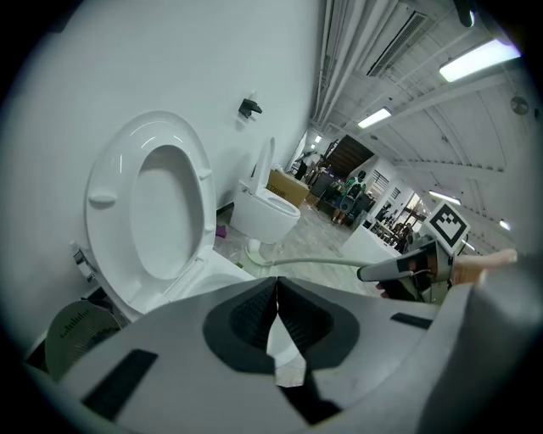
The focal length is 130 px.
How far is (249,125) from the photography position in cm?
98.3

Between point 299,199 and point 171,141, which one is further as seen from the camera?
point 299,199

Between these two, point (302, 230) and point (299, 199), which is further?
point (302, 230)

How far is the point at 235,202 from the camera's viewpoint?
1199 millimetres

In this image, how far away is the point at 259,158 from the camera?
3.397 ft

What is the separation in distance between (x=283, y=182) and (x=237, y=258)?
1141mm

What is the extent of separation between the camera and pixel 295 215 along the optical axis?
1234 millimetres

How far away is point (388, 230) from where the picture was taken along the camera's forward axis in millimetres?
3516

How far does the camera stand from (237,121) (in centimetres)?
82.2

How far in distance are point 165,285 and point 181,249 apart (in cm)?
11.7

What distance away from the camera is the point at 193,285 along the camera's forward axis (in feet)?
1.174

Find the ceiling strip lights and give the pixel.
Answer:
[479, 58]

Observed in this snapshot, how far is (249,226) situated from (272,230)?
0.774 feet

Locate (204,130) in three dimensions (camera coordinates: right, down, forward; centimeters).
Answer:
(-39.8, -48.3, 59.4)

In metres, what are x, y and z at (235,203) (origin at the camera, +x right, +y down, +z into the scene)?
(-0.377, -0.111, 1.206)

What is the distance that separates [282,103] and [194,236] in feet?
5.711

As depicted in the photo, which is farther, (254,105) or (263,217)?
(263,217)

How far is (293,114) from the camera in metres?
1.897
